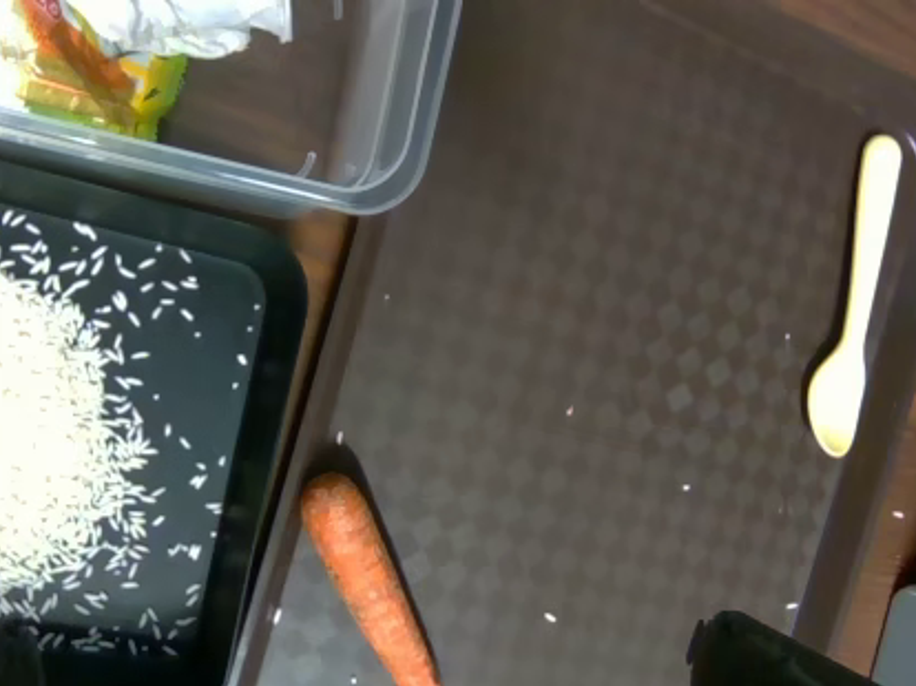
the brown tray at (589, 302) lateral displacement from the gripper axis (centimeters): right: 10.4
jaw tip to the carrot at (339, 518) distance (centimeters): 19.8
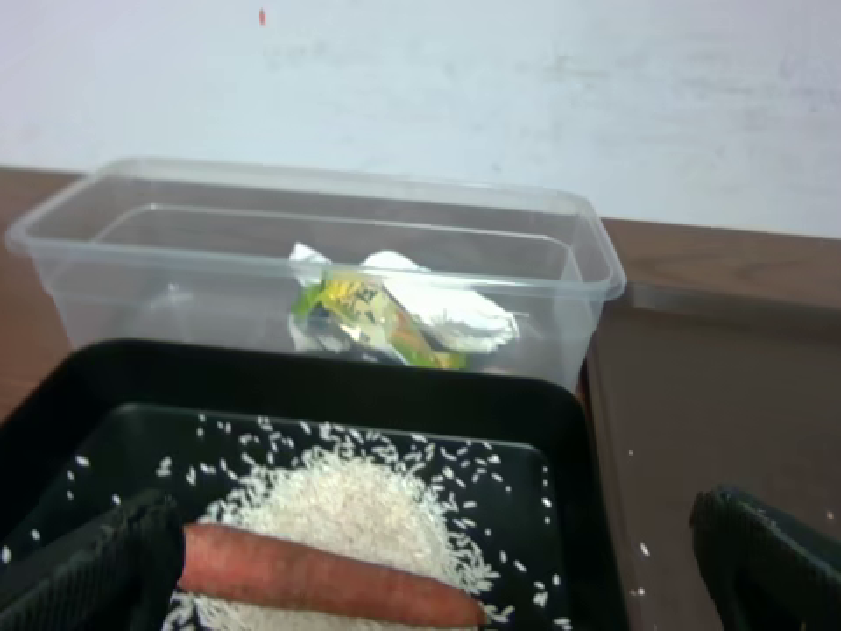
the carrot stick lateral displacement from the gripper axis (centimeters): left: 6.7
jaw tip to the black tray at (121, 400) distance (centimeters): 28.6
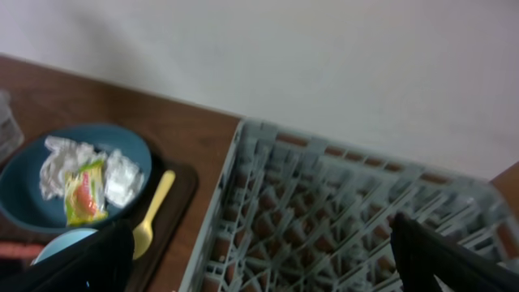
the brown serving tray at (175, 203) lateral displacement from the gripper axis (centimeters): left: 14.0
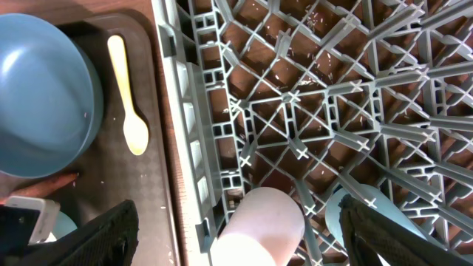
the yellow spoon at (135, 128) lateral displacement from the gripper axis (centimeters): left: 13.5
